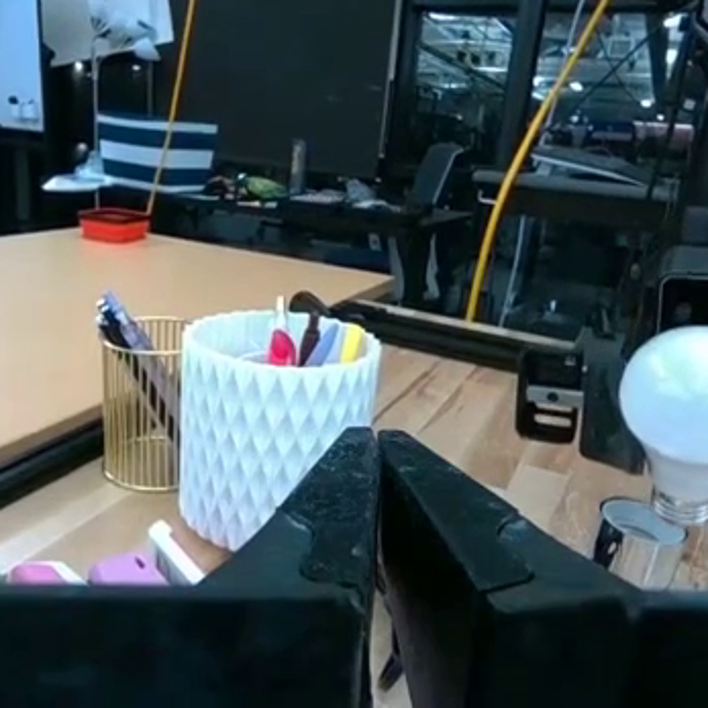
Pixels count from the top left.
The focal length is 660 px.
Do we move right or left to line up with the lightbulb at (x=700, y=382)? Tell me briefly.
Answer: Looks like right.
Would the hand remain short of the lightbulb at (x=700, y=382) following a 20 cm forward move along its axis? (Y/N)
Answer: N
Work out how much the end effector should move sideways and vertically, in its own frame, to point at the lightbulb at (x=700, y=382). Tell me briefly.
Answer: Move 14.5 cm right and 4.5 cm down.
